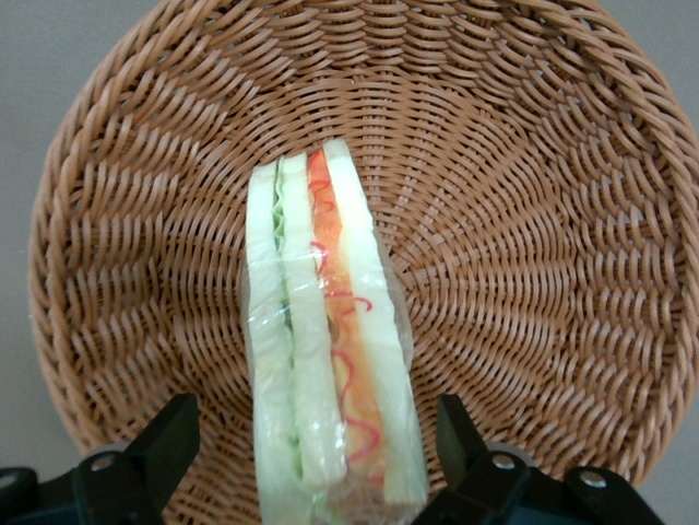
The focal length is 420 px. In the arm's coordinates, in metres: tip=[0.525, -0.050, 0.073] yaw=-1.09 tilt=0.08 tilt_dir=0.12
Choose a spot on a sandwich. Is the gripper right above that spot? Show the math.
Sandwich: at (328, 362)
Where the gripper would land: (321, 403)
Gap right in the image: about 0.004 m
Gap up in the image: about 0.026 m
Image right, in the arm's axes = (cos(yaw), sin(yaw)) = (cos(-1.09), sin(-1.09)) = (0.462, -0.887)
Image up, in the arm's axes = (-sin(yaw), cos(yaw)) = (0.887, 0.462)
Move = gap right * image right + gap up * image up = 0.004 * (0.462, -0.887) + 0.026 * (0.887, 0.462) = (0.025, 0.008) m
Target = tip + move = (0.525, -0.050) + (0.025, 0.008) = (0.550, -0.042) m
Length of the move = sqrt(0.025^2 + 0.008^2) = 0.026 m
Lined up (within 0.02 m)? 0.026 >= 0.02, so no
